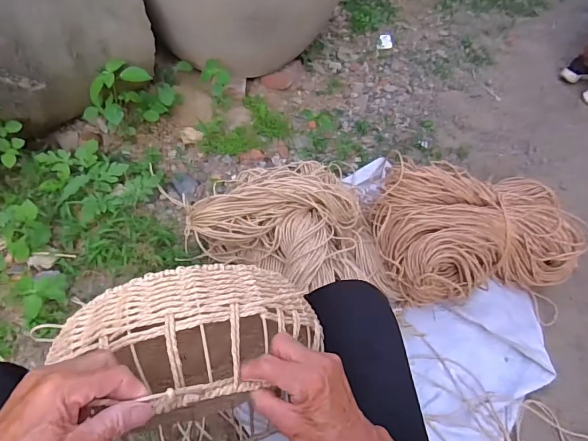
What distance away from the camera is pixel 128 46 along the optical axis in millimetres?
1190

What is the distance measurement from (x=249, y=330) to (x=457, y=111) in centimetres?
171.9

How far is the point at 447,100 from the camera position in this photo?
1.874 meters

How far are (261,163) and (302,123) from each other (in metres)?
0.248

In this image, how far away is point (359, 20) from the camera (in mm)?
2083

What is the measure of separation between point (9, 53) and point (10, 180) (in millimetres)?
347

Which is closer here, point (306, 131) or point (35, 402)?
point (35, 402)

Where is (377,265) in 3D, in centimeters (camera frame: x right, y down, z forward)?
(21.6, 11.8, 110.4)

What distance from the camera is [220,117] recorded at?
57.56 inches

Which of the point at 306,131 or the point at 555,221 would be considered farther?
the point at 306,131

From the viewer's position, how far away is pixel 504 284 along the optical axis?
1165 millimetres

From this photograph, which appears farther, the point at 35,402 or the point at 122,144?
the point at 122,144

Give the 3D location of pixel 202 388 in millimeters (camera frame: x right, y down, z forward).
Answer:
(-78, 142, 355)

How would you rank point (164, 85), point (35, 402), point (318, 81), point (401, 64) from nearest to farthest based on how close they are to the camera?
point (35, 402), point (164, 85), point (318, 81), point (401, 64)

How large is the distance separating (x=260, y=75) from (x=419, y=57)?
2.765 feet

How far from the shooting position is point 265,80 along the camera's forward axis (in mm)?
1656

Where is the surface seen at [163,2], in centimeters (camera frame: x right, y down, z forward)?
(-38.3, -63.5, 124.4)

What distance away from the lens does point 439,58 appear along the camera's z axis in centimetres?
204.6

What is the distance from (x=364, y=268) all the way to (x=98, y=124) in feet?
3.183

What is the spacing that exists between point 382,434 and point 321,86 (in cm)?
155.5

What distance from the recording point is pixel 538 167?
161.3 centimetres

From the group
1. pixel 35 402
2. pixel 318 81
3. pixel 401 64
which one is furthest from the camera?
pixel 401 64

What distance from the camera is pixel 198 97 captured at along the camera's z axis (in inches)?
60.07
